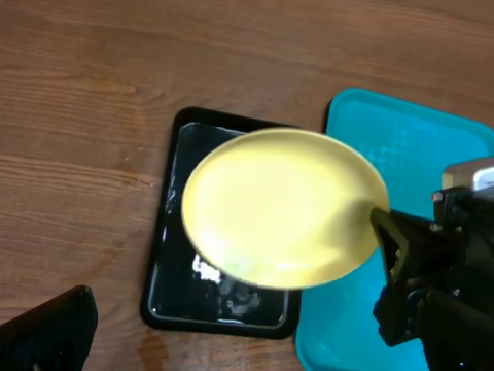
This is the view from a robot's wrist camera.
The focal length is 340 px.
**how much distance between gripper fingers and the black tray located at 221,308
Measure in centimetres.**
about 34.6 cm

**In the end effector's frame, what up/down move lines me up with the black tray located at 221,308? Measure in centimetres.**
down 24.8 cm

